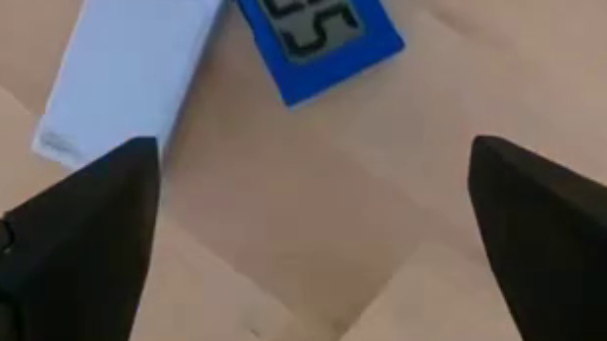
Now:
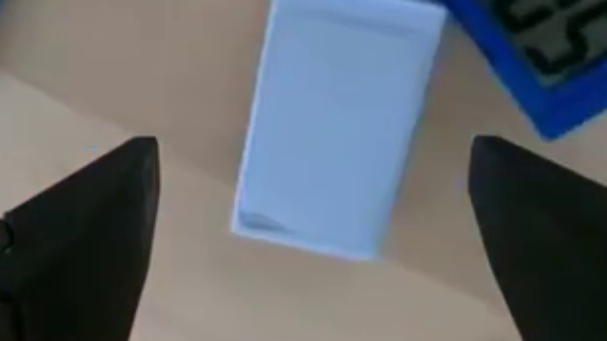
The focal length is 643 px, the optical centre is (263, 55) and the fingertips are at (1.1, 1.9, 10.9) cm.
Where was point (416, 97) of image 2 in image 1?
[194, 53]
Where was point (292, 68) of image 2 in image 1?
[102, 13]
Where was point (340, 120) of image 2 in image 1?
[131, 61]
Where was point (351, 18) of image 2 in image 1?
out of view
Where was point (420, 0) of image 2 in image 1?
out of view
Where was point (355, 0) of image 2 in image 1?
out of view
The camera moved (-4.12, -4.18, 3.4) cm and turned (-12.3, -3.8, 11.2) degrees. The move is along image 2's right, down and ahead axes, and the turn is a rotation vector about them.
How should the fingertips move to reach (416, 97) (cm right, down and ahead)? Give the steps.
Same point in image 1: (194, 53)
Lens distortion: small
With the camera's turn undone = (194, 53) rotated by (12.3, 3.8, -11.2) degrees = (223, -76)
Shift in x = 223 - 416 = -193 px
Pixels from centre = 223 - 263 = -40 px
Depth = (focal length * move right - pixels from centre * move ahead) / shift = (643 * (-4.12) - (-40) * 3.4) / (-193) = (-2649.16 - (-136)) / (-193) = -2513.16 / (-193) = 13.0 cm
Right of the camera = (x - centre x) * depth / focal length = (416 - 263) * 13.0 / 643 = 3.1 cm
Down from the camera = (y - centre y) * depth / focal length = (97 - 55) * 13.0 / 643 = 0.8 cm
From the fingertips = (right, down, depth) - fingertips = (3.1, 0.8, 13.0) - (1.1, 1.9, 10.9) = (2.0, -1.1, 2.1) cm
Between the fingers? no
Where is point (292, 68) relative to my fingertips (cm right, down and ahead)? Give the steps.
Same point in image 1: (102, 13)
Lens distortion: small
With the camera's turn undone = (102, 13) rotated by (12.3, 3.8, -11.2) degrees = (123, -98)
Shift in x = 123 - 292 = -169 px
Pixels from centre = 123 - 263 = -140 px
Depth = (focal length * move right - pixels from centre * move ahead) / shift = (643 * (-4.12) - (-140) * 3.4) / (-169) = (-2649.16 - (-476)) / (-169) = -2173.16 / (-169) = 12.9 cm
Right of the camera = (x - centre x) * depth / focal length = (292 - 263) * 12.9 / 643 = 0.6 cm
Down from the camera = (y - centre y) * depth / focal length = (68 - 55) * 12.9 / 643 = 0.3 cm
From the fingertips = (right, down, depth) - fingertips = (0.6, 0.3, 12.9) - (1.1, 1.9, 10.9) = (-0.5, -1.6, 2.0) cm
Between the fingers? no
